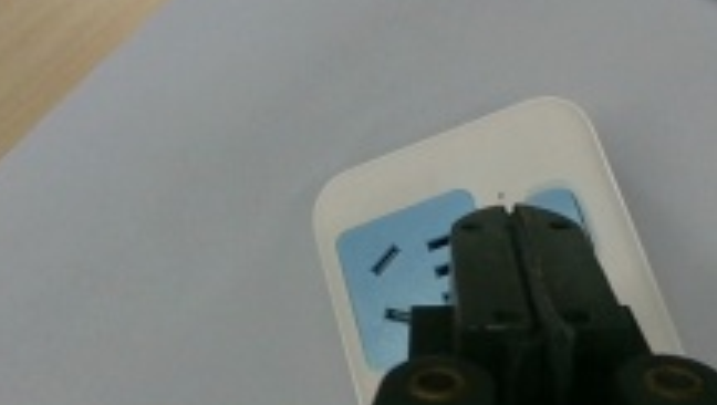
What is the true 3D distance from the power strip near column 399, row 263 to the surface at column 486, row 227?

About 4.8 centimeters

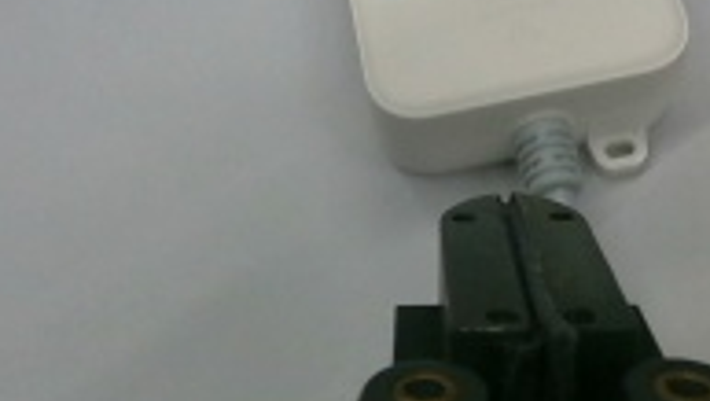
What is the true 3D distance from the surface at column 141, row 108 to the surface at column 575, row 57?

About 11.4 centimeters

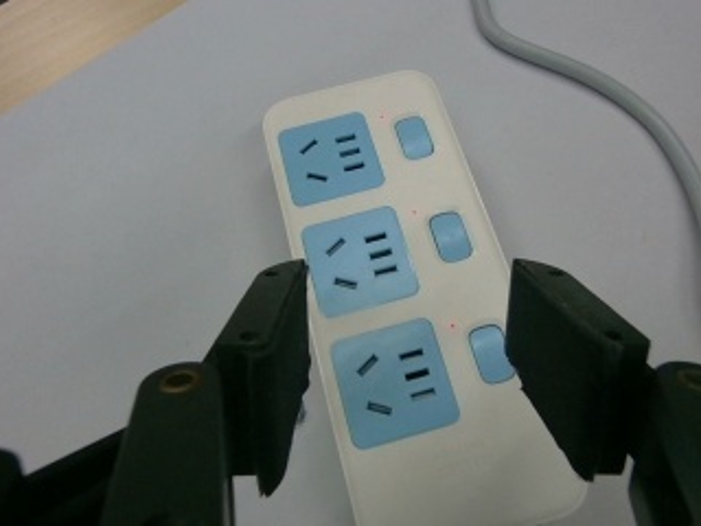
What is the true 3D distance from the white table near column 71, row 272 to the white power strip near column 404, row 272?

About 14.2 centimeters

